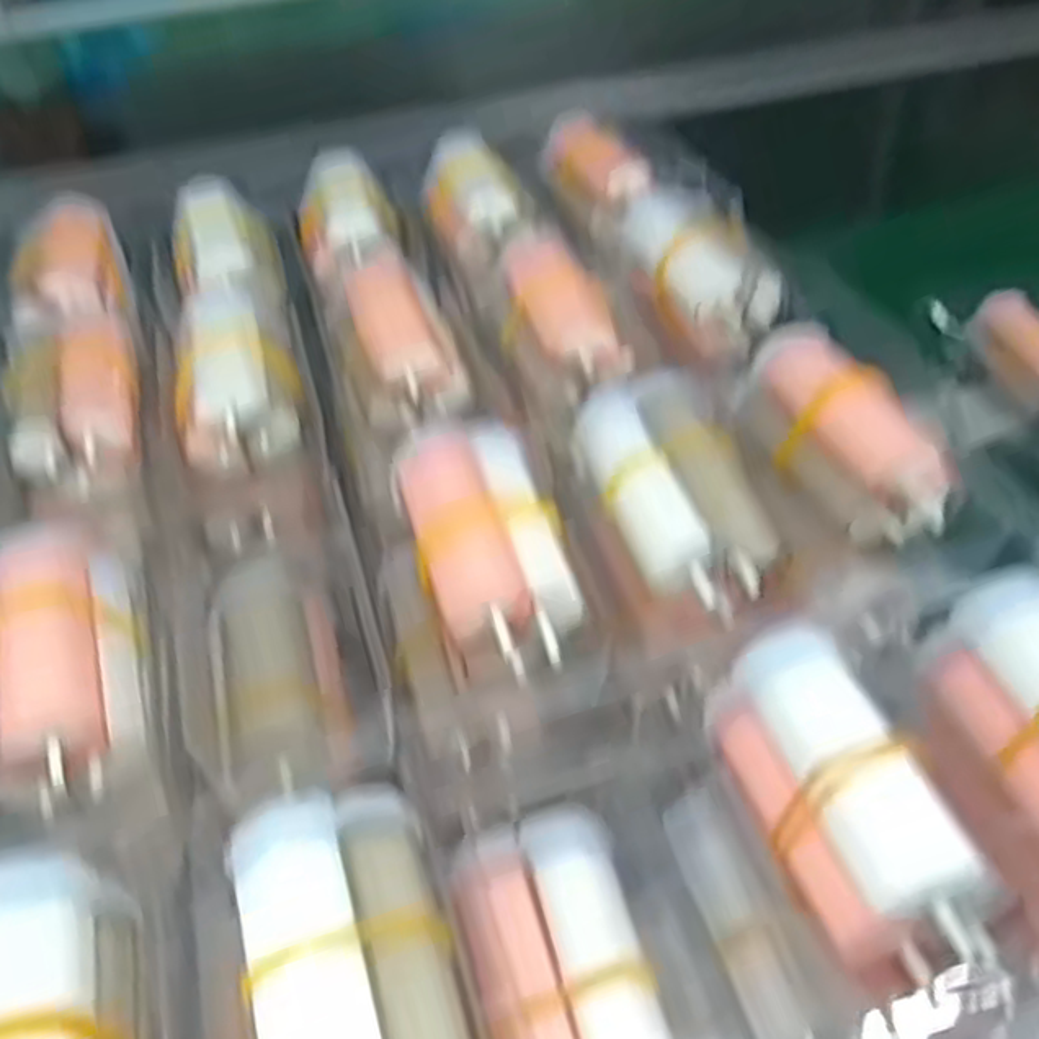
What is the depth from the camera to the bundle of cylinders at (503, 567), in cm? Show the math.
Edge pixels: (442, 423), (523, 680)
True size across the view ≈ 6.7 cm
Size in the image = sqrt((523 - 442)^2 + (680 - 423)^2) = 269 px
Focal length ≈ 1020 px
Depth = focal length * true size / size in the image = 1020 * 6.7 / 269 = 25.4 cm
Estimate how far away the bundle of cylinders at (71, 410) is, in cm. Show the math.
Edge pixels: (83, 320), (83, 500)
True size across the view ≈ 5.4 cm
Size in the image = 500 - 320 = 180 px
Depth = focal length * true size / size in the image = 1020 * 5.4 / 180 = 30.6 cm
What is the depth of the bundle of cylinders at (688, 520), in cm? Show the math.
Edge pixels: (611, 380), (721, 628)
True size across the view ≈ 7.0 cm
Size in the image = sqrt((721 - 611)^2 + (628 - 380)^2) = 271 px
Depth = focal length * true size / size in the image = 1020 * 7.0 / 271 = 26.3 cm
